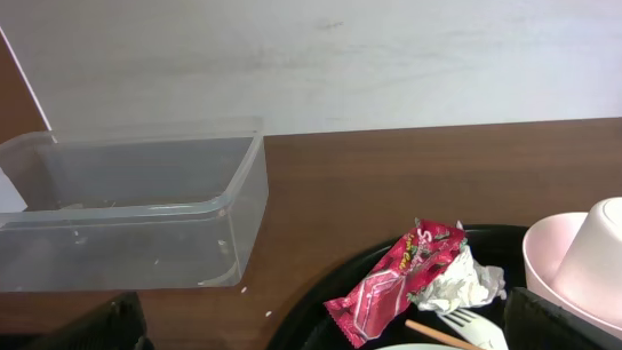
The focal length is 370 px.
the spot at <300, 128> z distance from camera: 63.2 centimetres
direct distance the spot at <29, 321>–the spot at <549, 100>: 70.7 centimetres
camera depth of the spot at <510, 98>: 56.9 centimetres
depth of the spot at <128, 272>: 34.1 centimetres
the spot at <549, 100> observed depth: 56.3 centimetres
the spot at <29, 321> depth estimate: 33.2 centimetres
